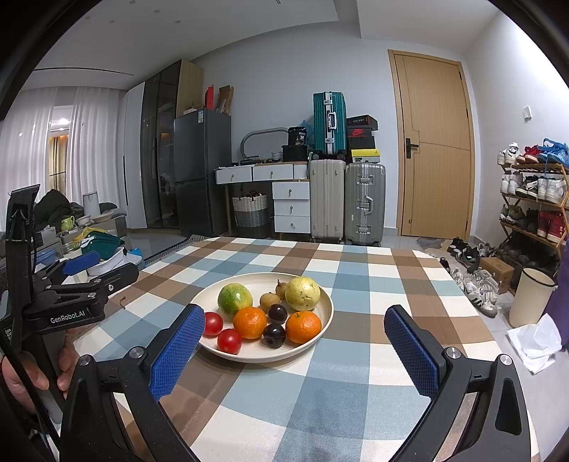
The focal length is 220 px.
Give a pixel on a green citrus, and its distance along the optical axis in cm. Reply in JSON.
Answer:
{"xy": [235, 297], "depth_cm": 26.4}

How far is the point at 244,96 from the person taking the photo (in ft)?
7.135

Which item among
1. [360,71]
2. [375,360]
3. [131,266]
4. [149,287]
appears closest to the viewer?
[131,266]

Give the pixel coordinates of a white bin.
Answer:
(530, 302)

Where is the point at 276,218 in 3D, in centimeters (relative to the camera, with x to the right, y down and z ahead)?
(-17.7, -26.9, 206.0)

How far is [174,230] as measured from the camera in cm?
261.2

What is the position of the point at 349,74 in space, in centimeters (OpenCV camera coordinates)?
(60.4, -189.7, 178.9)

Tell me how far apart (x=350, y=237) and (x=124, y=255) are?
1.702m

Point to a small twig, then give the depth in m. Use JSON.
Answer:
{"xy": [123, 302], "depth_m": 0.300}

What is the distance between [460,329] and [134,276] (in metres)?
0.401

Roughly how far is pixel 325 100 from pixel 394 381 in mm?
2030

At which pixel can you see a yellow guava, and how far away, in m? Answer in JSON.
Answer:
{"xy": [302, 293], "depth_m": 0.283}

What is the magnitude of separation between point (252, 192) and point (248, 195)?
88 mm

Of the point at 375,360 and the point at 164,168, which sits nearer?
the point at 375,360

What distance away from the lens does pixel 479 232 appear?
5.925 ft

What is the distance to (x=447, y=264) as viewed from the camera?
1.233 metres

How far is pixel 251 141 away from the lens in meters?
2.305

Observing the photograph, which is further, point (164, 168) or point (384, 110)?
point (164, 168)

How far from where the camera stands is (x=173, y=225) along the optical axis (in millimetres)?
2613

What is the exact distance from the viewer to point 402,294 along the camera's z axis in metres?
0.339

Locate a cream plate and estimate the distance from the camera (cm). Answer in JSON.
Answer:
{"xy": [320, 295], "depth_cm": 31.3}

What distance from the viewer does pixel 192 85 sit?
2.061m
